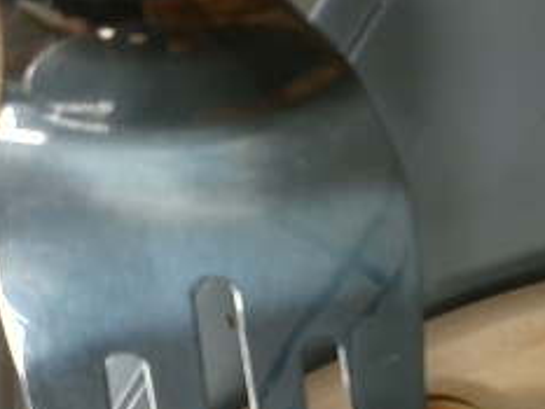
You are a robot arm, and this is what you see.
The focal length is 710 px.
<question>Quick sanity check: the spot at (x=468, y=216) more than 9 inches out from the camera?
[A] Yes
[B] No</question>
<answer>[B]</answer>
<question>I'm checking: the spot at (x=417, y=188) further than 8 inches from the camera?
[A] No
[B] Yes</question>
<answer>[A]</answer>
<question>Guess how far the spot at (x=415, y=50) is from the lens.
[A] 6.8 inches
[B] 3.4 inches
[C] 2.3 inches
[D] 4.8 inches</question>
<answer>[D]</answer>
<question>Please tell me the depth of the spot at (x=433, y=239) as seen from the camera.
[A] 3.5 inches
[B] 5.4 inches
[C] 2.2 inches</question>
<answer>[B]</answer>
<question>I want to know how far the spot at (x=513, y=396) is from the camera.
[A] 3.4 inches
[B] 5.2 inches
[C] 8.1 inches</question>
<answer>[B]</answer>
